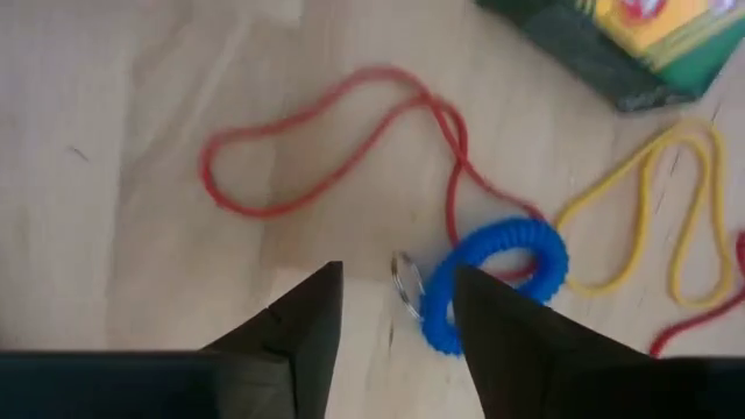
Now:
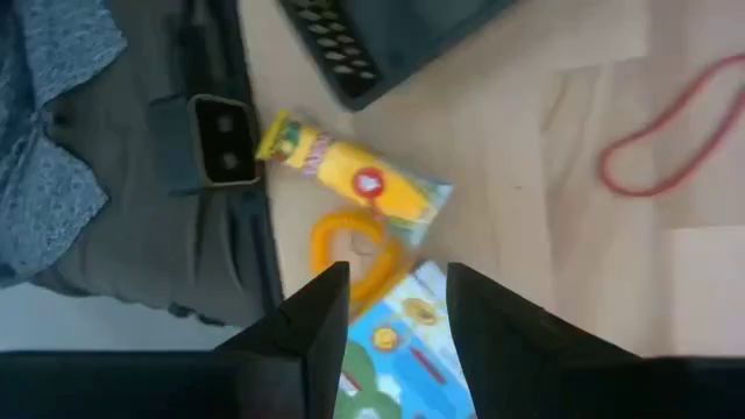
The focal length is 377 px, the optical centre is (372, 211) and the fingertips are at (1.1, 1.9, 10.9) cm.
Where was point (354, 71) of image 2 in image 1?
out of view
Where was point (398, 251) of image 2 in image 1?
out of view
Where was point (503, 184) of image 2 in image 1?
[58, 142]
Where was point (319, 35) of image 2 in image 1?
out of view
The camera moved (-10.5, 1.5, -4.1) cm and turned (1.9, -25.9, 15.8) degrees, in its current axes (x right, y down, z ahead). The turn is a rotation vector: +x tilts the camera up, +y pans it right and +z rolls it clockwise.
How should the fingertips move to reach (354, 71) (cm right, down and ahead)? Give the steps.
In image 1: out of view, so can't triangulate
Depth ≈ 16.7 cm
Right of the camera = (x − centre x) × depth / focal length = (354 − 372) × 16.7 / 377 = -0.8 cm
Down from the camera = (y − centre y) × depth / focal length = (71 − 211) × 16.7 / 377 = -6.2 cm
From the fingertips = (right, down, depth) − fingertips = (-0.8, -6.2, 16.7) − (1.1, 1.9, 10.9) = (-1.9, -8.1, 5.8) cm
Would the fingertips close on that exact spot? no
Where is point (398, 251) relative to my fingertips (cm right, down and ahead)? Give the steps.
In image 1: out of view, so can't triangulate
Depth ≈ 19.7 cm
Right of the camera = (x − centre x) × depth / focal length = (398 − 372) × 19.7 / 377 = 1.4 cm
Down from the camera = (y − centre y) × depth / focal length = (251 − 211) × 19.7 / 377 = 2.1 cm
From the fingertips = (right, down, depth) − fingertips = (1.4, 2.1, 19.7) − (1.1, 1.9, 10.9) = (0.3, 0.2, 8.8) cm
Would the fingertips close on that exact spot? no
